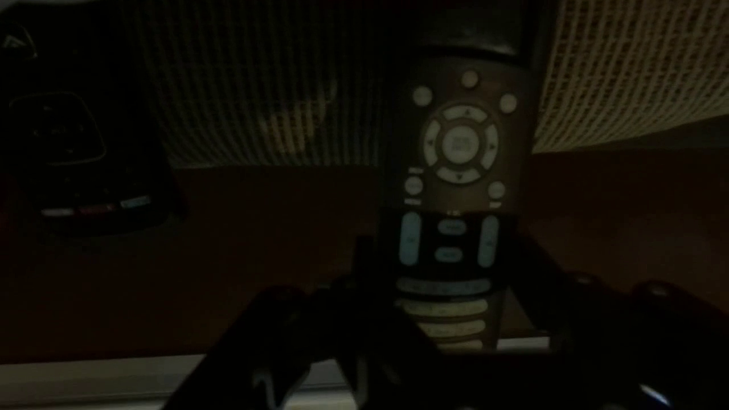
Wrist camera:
Q1. Order the slim dark remote near [462, 142] and point [344, 136] by distance to the camera: which is closest? Tell me briefly.
A1. The slim dark remote near [462, 142], I think.

Q2. What distance separates point [493, 301] from the camera (cm)? Tell me briefly.
A2. Roughly 14.5cm from the viewpoint.

Q3. Tell me which of point [94, 123] and point [336, 131] sits nearer to the lens. Tell me briefly.
A3. Point [94, 123] is closest.

Q4. What's the as-the-crow-flies distance from point [336, 131] to the slim dark remote near [462, 142] (cm)? Tell me briefly.
A4. Close to 6.8cm.

Q5. I want to know how far point [171, 369] is from the camera. Use cm. Tell me briefly.
A5. Its depth is about 39.9cm.

Q6. depth of point [503, 193]
Use cm. Tell me briefly.
A6. Estimated at 13.5cm.

